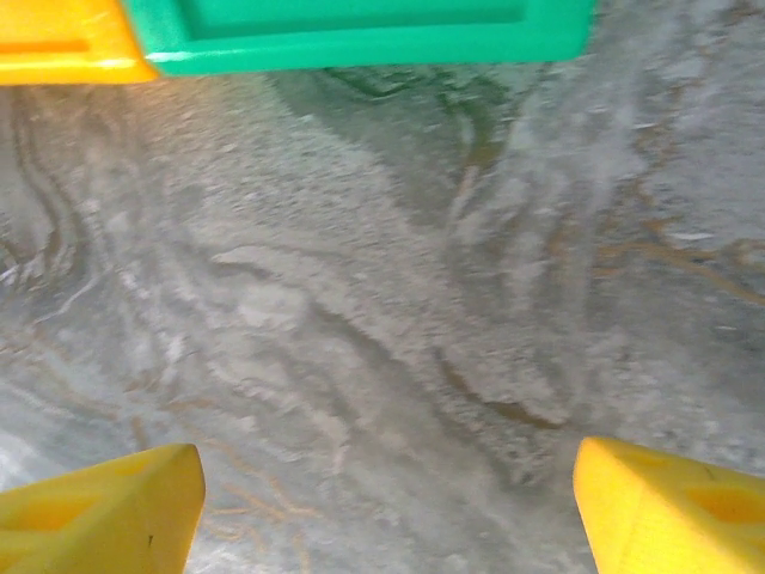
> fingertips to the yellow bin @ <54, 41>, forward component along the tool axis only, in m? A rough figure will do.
0.09m in the pointing direction.
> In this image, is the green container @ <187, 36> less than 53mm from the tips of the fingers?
no
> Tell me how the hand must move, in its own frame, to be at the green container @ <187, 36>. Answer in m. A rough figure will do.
It's 0.05m to the left, 0.08m up and 0.07m forward in the gripper's frame.
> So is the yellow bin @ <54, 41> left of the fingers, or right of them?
I'd say left.
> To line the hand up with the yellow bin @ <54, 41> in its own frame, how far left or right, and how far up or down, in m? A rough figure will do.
The sideways and vertical offset from the gripper's axis to the yellow bin @ <54, 41> is 0.10m to the left and 0.08m up.
